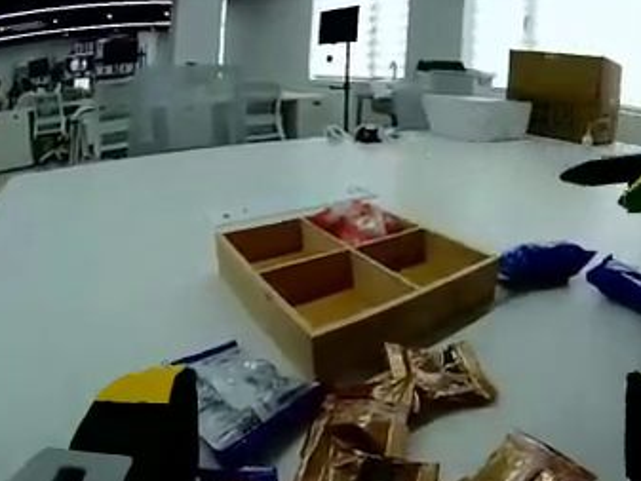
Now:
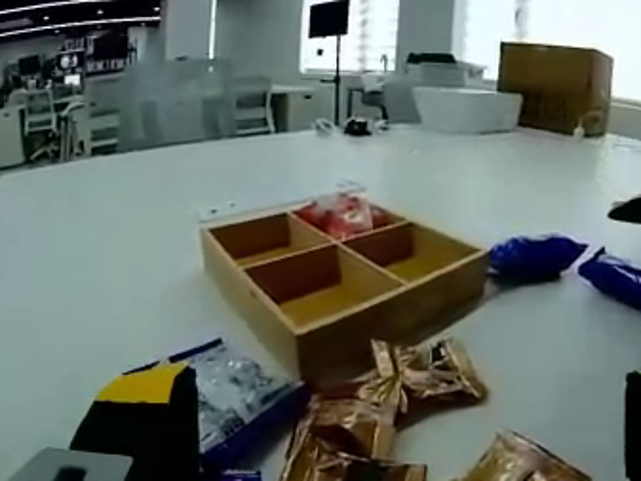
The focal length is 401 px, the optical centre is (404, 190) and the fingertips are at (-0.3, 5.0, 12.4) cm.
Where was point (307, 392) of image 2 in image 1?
[322, 392]
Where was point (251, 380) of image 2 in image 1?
[267, 381]
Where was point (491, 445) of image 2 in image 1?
[501, 445]
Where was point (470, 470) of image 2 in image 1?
[481, 468]
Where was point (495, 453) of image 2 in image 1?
[505, 452]
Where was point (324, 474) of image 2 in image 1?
[339, 471]
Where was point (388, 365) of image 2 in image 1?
[401, 367]
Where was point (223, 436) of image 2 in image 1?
[241, 434]
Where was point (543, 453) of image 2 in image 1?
[550, 452]
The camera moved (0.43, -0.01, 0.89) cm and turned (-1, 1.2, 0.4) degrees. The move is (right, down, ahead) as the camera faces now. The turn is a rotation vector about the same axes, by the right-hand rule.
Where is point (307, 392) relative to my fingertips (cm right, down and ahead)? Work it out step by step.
Same point in image 1: (322, 392)
Lens distortion: too large to triangulate
Estimated depth ≈ 22.7 cm
Right of the camera ≈ -6.2 cm
Down from the camera ≈ 12.9 cm
From the fingertips = (right, down, depth) - fingertips = (-6.2, 12.9, 22.7) - (-0.3, 5.0, 12.4) = (-5.9, 7.9, 10.3) cm
Would closing now pinch that exact spot? no
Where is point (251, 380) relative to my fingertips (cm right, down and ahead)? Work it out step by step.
Same point in image 1: (267, 381)
Lens distortion: too large to triangulate
Estimated depth ≈ 21.3 cm
Right of the camera ≈ -9.4 cm
Down from the camera ≈ 11.7 cm
From the fingertips = (right, down, depth) - fingertips = (-9.4, 11.7, 21.3) - (-0.3, 5.0, 12.4) = (-9.1, 6.7, 8.9) cm
Would closing now pinch that exact spot? no
